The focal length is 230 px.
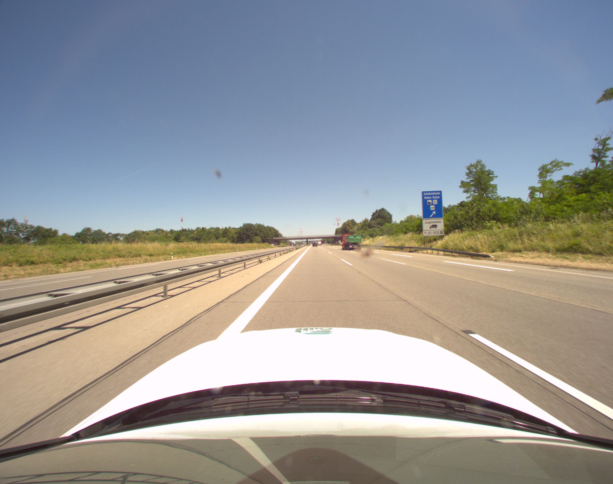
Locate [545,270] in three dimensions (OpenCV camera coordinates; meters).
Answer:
(11.75, 1.48, 11.50)

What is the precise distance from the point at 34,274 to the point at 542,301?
3166 centimetres

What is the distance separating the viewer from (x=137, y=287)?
5.36 meters

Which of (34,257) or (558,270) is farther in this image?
(34,257)

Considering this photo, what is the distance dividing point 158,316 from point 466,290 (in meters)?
8.28

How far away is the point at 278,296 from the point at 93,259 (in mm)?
30608

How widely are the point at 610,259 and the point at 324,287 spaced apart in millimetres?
16066

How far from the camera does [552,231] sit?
16.7 meters

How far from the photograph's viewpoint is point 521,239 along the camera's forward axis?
19057 millimetres

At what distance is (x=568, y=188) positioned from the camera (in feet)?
113

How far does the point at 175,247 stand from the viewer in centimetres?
4430

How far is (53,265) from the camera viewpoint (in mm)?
21750

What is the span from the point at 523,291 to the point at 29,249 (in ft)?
118

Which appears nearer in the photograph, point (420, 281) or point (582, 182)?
point (420, 281)

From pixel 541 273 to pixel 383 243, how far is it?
44.8 m

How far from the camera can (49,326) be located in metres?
4.52

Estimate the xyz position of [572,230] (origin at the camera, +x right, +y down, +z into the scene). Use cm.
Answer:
(1747, -69, 1530)

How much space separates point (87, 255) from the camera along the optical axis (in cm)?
2556

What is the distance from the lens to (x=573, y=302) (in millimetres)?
5530

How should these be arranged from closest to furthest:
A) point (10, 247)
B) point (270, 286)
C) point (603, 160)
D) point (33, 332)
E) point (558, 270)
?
point (33, 332) < point (270, 286) < point (558, 270) < point (10, 247) < point (603, 160)

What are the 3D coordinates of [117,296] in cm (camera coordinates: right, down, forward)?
(-402, 114, 478)

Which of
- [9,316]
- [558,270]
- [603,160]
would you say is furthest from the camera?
[603,160]

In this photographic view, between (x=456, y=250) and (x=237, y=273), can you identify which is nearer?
(x=237, y=273)
